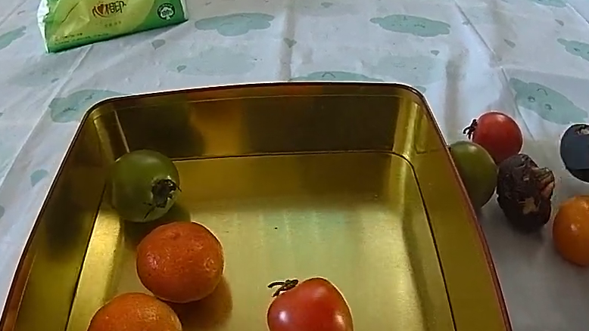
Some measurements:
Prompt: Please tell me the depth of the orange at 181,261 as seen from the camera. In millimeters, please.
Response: 189 millimeters.

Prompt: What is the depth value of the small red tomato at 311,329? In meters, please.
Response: 0.170 meters.

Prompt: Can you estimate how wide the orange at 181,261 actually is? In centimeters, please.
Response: 3.7 centimeters.

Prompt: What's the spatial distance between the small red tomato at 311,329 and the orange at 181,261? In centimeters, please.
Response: 6.0 centimeters.

